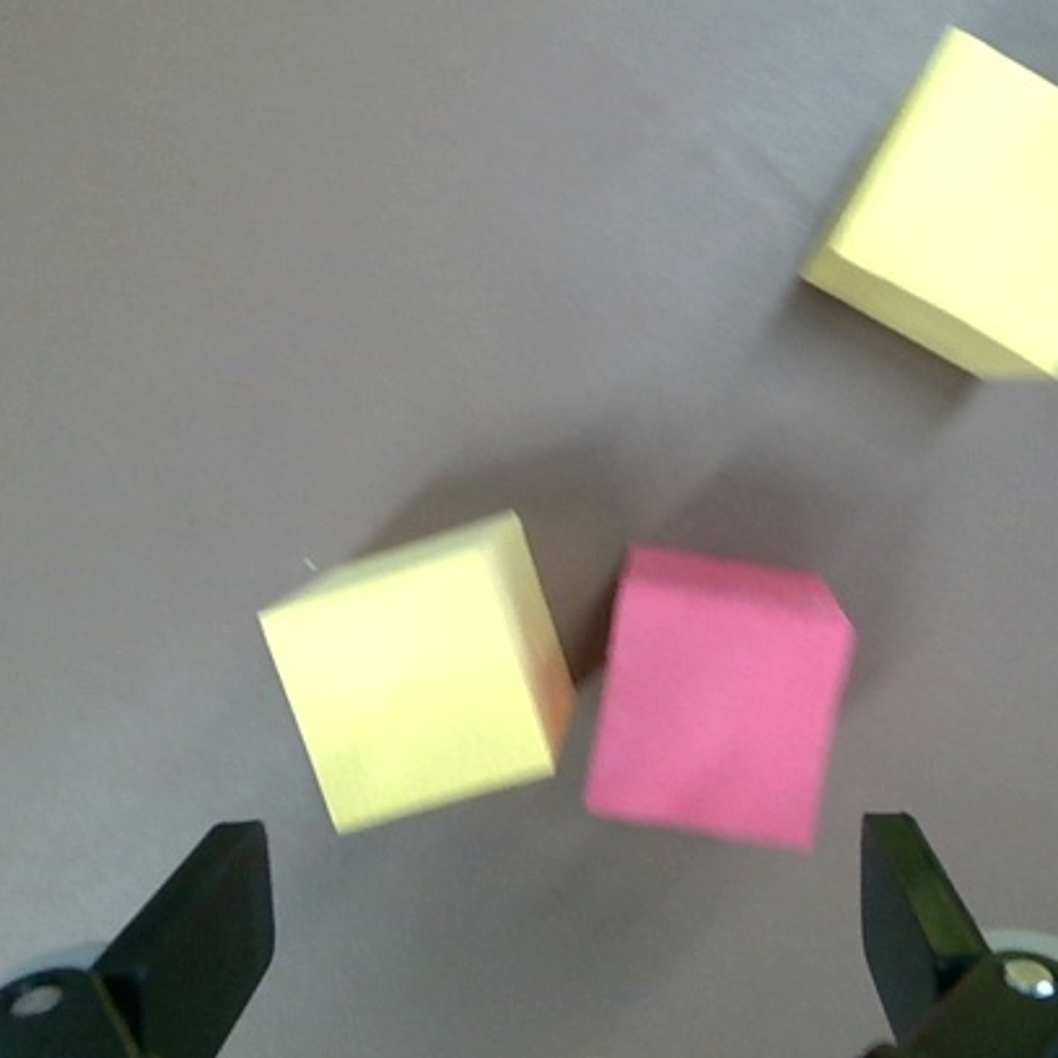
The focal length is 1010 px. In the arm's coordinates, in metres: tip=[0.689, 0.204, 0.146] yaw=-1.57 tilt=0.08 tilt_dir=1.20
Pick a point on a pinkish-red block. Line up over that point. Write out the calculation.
Pinkish-red block: at (727, 659)
Where the gripper would land: (614, 669)
Offset right in the image ≈ 0.028 m
Offset up in the image ≈ 0.003 m
Image right, in the arm's axes = (cos(yaw), sin(yaw)) = (cos(-1.57), sin(-1.57)) = (0.001, -1.000)
Image up, in the arm's axes = (-sin(yaw), cos(yaw)) = (1.000, 0.001)
Move = offset right × image right + offset up × image up = 0.028 × (0.001, -1.000) + 0.003 × (1.000, 0.001) = (0.003, -0.028) m
New position = tip + move = (0.689, 0.204) + (0.003, -0.028) = (0.692, 0.176) m
Length of the move = √(0.003² + (-0.028)²) = 0.028 m
Lined up to begin with (within 0.02 m)? 0.028 ≥ 0.02, so no
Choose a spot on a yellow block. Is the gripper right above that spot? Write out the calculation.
Yellow block: at (999, 216)
Where the gripper would land: (614, 669)
Offset right in the image ≈ 0.093 m
Offset up in the image ≈ 0.111 m
Image right, in the arm's axes = (cos(yaw), sin(yaw)) = (cos(-1.57), sin(-1.57)) = (0.001, -1.000)
Image up, in the arm's axes = (-sin(yaw), cos(yaw)) = (1.000, 0.001)
Move = offset right × image right + offset up × image up = 0.093 × (0.001, -1.000) + 0.111 × (1.000, 0.001) = (0.111, -0.093) m
New position = tip + move = (0.689, 0.204) + (0.111, -0.093) = (0.800, 0.111) m
Length of the move = √(0.111² + (-0.093)²) = 0.145 m
Lined up (within 0.02 m)? 0.145 ≥ 0.02, so no
